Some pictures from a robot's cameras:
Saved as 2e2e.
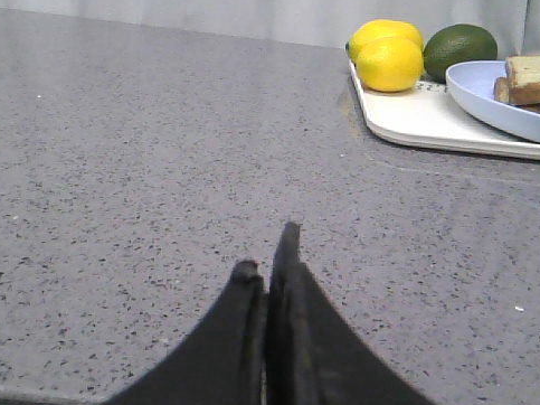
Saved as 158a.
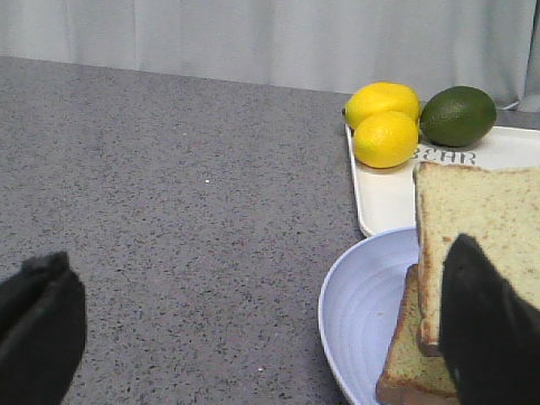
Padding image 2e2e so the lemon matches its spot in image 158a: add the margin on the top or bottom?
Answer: top
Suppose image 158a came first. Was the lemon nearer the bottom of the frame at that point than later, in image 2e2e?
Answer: yes
